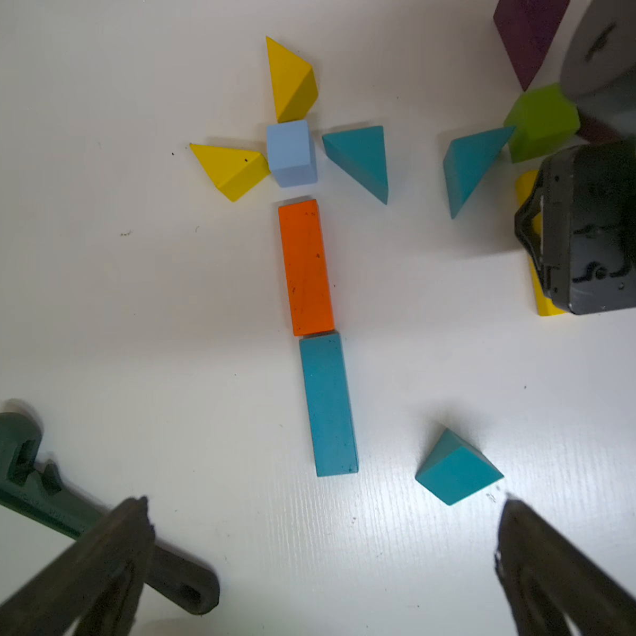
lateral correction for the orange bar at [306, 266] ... left
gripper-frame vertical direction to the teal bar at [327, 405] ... down
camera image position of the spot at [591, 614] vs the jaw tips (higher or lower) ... lower
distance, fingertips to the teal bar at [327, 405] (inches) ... 5.9
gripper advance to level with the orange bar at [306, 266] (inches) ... 7.0
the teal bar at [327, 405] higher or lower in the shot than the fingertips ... higher
